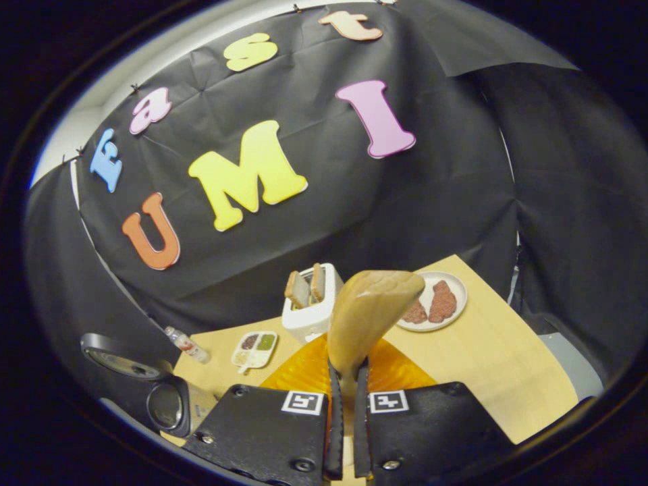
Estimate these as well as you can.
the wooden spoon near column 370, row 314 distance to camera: 7.9 cm
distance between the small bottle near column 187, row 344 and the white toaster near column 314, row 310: 52.4 cm
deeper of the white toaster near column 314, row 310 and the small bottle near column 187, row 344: The small bottle
